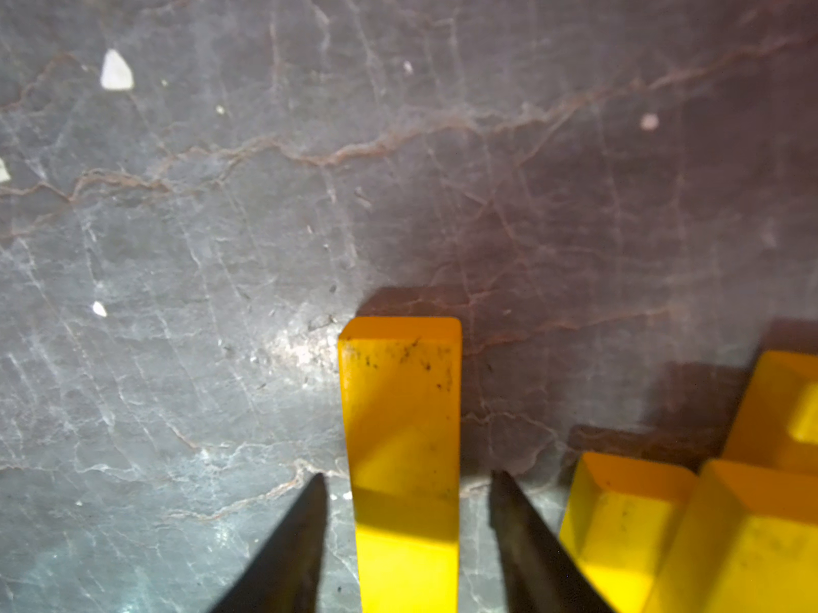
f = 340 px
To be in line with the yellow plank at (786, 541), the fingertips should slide 7.3 centimetres to the right.
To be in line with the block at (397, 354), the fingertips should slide 0.3 centimetres to the left.
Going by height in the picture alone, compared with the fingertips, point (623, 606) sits lower.
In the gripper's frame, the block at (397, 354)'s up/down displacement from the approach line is 4.3 centimetres up.
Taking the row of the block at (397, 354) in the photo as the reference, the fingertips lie below it.
